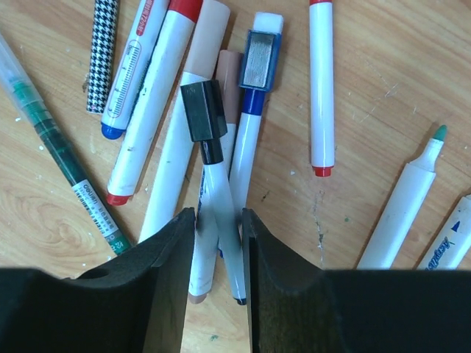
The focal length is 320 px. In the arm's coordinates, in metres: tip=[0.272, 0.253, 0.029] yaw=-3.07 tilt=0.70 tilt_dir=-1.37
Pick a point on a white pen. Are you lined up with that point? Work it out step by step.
White pen: pixel (218, 184)
Spot straight below the gripper: (217, 216)
Offset right in the picture ≈ 0.002 m
Offset up in the picture ≈ 0.017 m
Picture right, in the arm's axes = (cos(yaw), sin(yaw)) = (cos(-3.07), sin(-3.07)) = (-0.997, -0.072)
Picture up, in the arm's axes = (-sin(yaw), cos(yaw)) = (0.072, -0.997)
Move = offset right × picture right + offset up × picture up = 0.002 × (-0.997, -0.072) + 0.017 × (0.072, -0.997) = (-0.001, -0.017) m
Goal = tip + move = (0.272, 0.253) + (-0.001, -0.017) = (0.271, 0.236) m
Length of the move = √((-0.001)² + (-0.017)²) = 0.017 m
Lined up (within 0.02 m)? 0.017 < 0.02, so yes
